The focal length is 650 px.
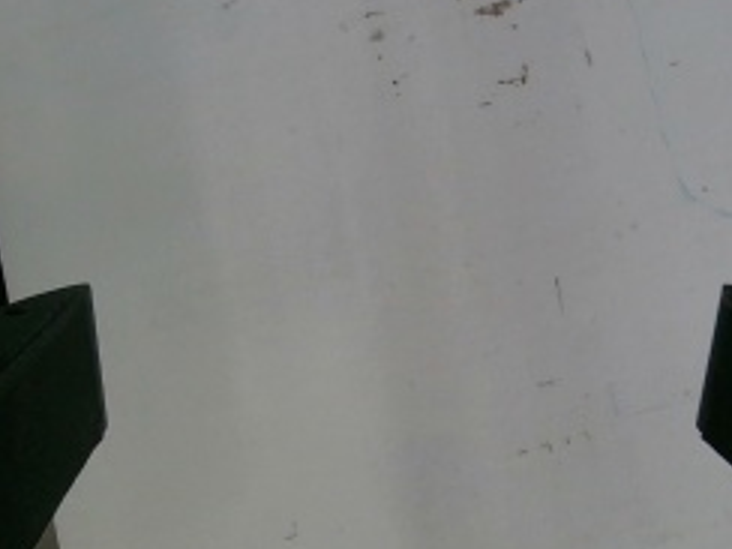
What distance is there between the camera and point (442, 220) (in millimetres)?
290

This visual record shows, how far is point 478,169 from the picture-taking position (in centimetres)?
29.2

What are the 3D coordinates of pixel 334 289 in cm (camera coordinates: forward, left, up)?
(28.7, 1.4, -0.7)

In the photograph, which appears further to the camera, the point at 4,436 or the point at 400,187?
the point at 400,187

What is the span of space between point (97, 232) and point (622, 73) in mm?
245

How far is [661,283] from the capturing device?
0.293 meters

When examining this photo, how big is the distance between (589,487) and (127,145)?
25.3 cm

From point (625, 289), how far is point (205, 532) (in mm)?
213

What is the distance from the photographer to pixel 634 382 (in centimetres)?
29.1

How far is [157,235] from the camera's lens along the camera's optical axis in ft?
0.933

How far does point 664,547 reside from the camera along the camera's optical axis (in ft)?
0.951

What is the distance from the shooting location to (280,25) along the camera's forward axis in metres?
0.290

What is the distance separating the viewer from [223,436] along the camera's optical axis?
0.283 metres

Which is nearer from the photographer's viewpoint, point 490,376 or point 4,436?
point 4,436

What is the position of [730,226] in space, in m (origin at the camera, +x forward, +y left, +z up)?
(0.296, -0.162, 0.021)

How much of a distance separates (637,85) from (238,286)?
19.9 cm

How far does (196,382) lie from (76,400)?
20.2cm

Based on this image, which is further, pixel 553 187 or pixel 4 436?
pixel 553 187

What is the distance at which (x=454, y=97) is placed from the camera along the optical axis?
0.292 meters

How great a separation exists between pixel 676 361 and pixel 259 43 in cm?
23.3

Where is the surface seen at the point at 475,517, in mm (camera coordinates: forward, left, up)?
(287, -48, -106)
